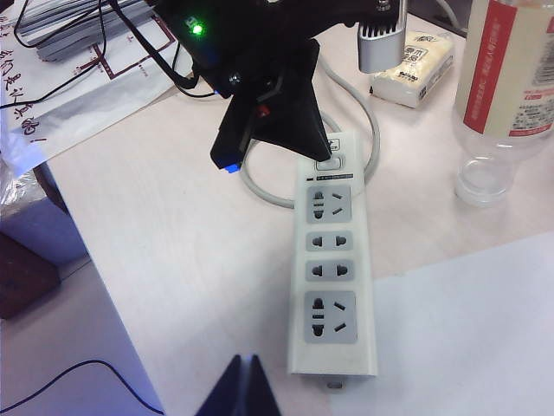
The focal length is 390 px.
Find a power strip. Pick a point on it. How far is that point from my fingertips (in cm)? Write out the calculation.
Where the fingertips would meet: at (245, 360), depth ≈ 9.6 cm
Power strip: at (331, 328), depth ≈ 25.7 cm
Ahead = object depth - fingertip depth = 25.7 - 9.6 = 16.1 cm
Right of the fingertips ≈ 4.1 cm
Down from the fingertips ≈ 4.2 cm
Distance = sqrt(ahead^2 + right^2 + down^2) = sqrt(16.1^2 + 4.1^2 + 4.2^2) = 17.1 cm
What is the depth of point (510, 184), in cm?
30.7
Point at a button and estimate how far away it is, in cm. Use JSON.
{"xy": [333, 164], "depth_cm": 32.5}
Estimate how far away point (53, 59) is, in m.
0.535
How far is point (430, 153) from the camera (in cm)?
36.1
